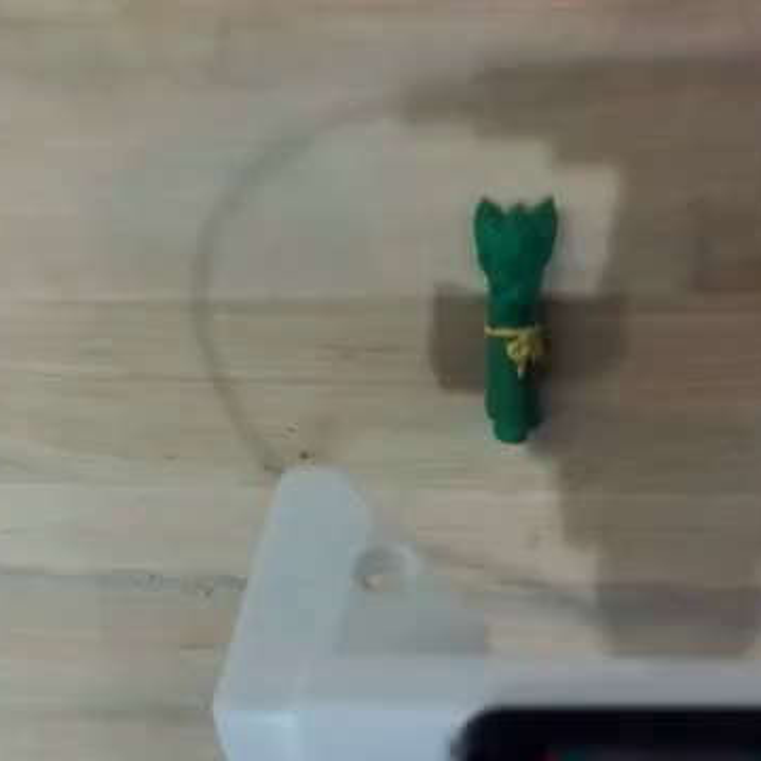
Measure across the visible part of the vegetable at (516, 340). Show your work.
Physical size ≈ 9.8 cm
Opposite edges: (516, 203), (516, 442)
Apparent size = 442 - 203 = 239 px
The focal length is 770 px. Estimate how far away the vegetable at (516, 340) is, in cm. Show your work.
Distance = focal length × physical size / apparent size = 770 × 9.8 / 239 = 31.6 cm
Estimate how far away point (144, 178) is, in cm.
34.7
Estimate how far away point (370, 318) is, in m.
0.348
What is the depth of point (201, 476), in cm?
37.5
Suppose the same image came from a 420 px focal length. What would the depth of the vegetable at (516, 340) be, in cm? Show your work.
Distance = focal length × physical size / apparent size = 420 × 9.8 / 239 = 17.2 cm
